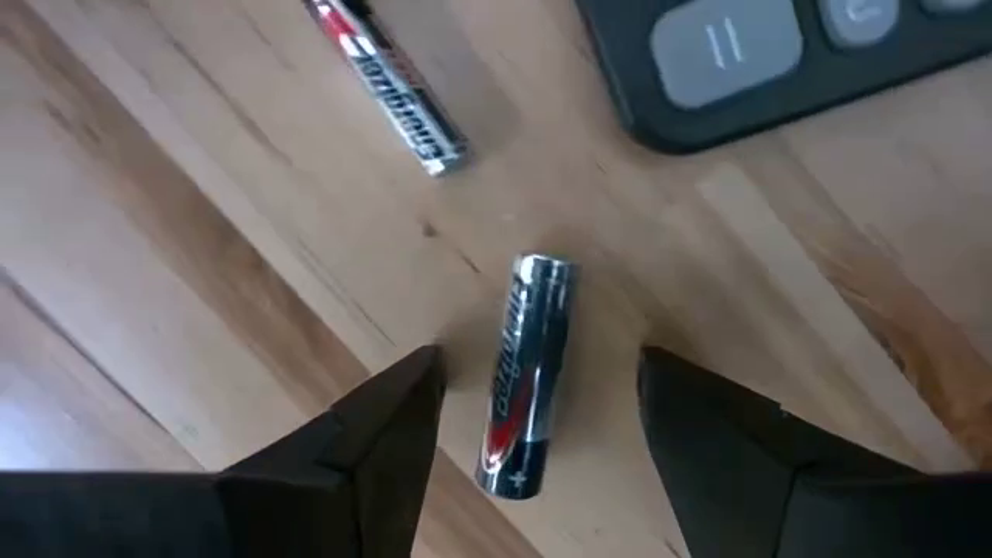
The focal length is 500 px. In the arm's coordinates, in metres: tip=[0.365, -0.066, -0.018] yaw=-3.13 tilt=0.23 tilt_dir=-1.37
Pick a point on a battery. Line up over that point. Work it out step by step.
Battery: at (543, 281)
Going straight down, the gripper lands at: (545, 371)
Error right in the picture ~ -0.001 m
Error up in the picture ~ 0.022 m
Picture right, in the arm's axes = (cos(yaw), sin(yaw)) = (cos(-3.13), sin(-3.13)) = (-1.000, -0.012)
Picture up, in the arm's axes = (-sin(yaw), cos(yaw)) = (0.012, -1.000)
Move = error right * picture right + error up * picture up = -0.001 * (-1.000, -0.012) + 0.022 * (0.012, -1.000) = (0.001, -0.022) m
Target = tip + move = (0.365, -0.066) + (0.001, -0.022) = (0.366, -0.088) m
Length of the move = sqrt(0.001**2 + (-0.022)**2) = 0.022 m
Lined up before the move (within 0.02 m)? 0.022 >= 0.02, so no
